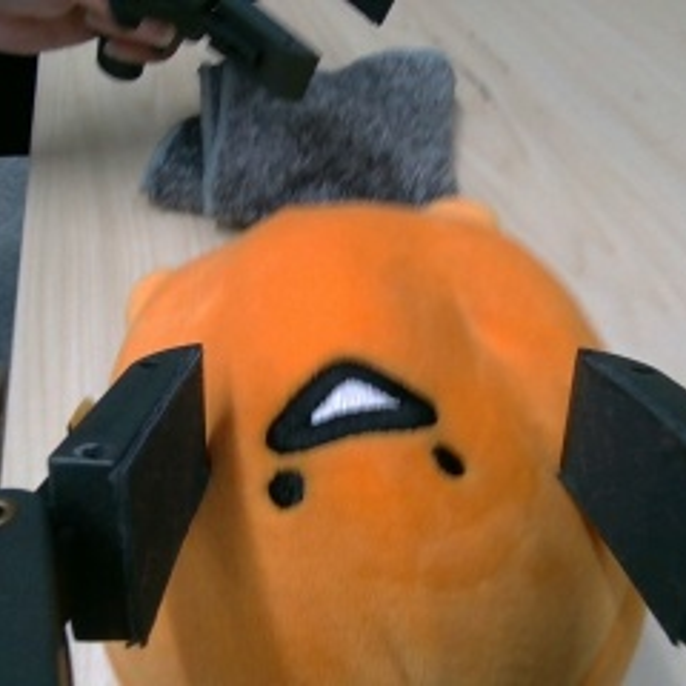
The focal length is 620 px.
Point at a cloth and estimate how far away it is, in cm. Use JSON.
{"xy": [353, 144], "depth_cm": 28.4}
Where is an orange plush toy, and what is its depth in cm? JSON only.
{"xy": [395, 561], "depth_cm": 8.9}
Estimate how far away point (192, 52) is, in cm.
42.1
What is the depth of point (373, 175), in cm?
28.4
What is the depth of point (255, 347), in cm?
11.2
